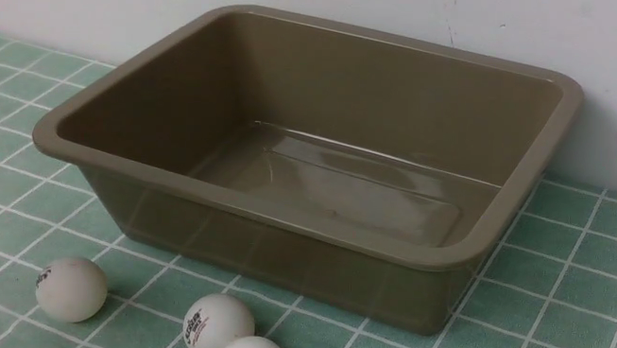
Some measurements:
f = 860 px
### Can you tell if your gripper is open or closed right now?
No, my gripper isn't visible in this view, so I can't tell.

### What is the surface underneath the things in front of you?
They are resting on a green tiled surface with pale lines.

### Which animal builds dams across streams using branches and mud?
The beaver.

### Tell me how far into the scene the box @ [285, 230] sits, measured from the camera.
Approximately 18.6 inches

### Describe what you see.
An empty brownish rectangular tub sits near a pale wall, with a few white balls in front of it on green tiles.

